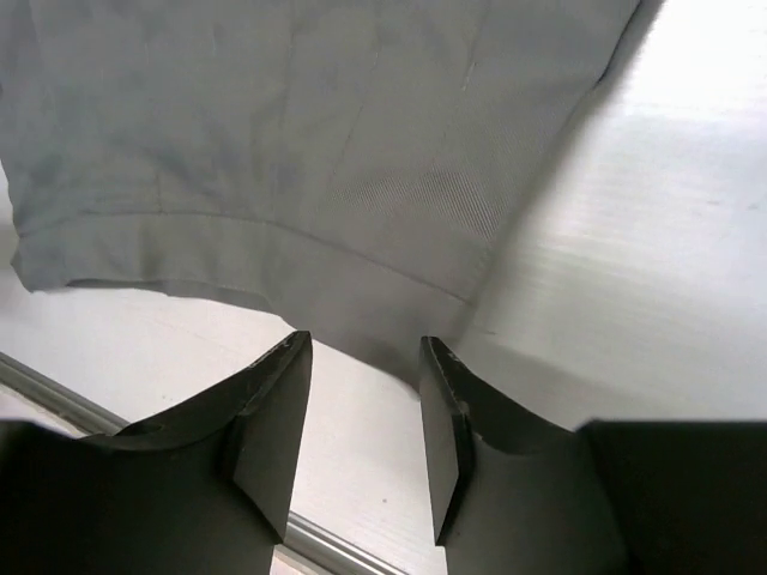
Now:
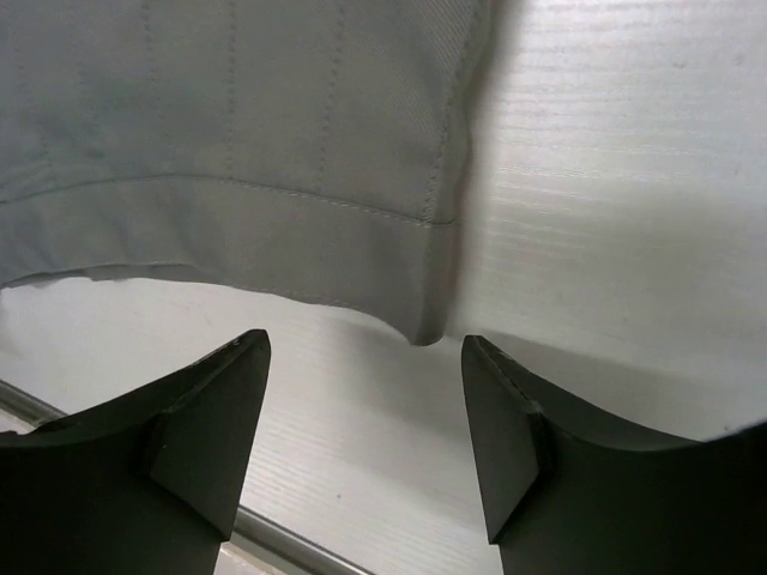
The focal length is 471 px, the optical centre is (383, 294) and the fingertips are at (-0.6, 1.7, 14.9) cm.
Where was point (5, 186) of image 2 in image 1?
[104, 200]
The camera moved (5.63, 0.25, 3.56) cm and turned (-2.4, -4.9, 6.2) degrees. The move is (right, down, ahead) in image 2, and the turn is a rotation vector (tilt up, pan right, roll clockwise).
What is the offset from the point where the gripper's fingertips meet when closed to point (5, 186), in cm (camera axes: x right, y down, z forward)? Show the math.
Same point in image 1: (104, 200)
Lens distortion: small
Corrected for the turn = (104, 200) rotated by (2.4, 4.9, -6.2) degrees = (145, 212)
Shift in x = 145 - 5 = 140 px
Pixels from centre = 145 - 383 = -238 px
Depth = (focal length × move right - pixels from centre × move ahead) / shift = (471 × 5.63 - (-238) × 3.56) / 140 = (2651.73 - (-847.28)) / 140 = 3499.01 / 140 = 25.0 cm
Right of the camera ≈ -20.4 cm
Down from the camera ≈ -5.8 cm
From the fingertips = (right, down, depth) - fingertips = (-20.4, -5.8, 25.0) - (-0.6, 1.7, 14.9) = (-19.8, -7.5, 10.1) cm
Between the fingers? no
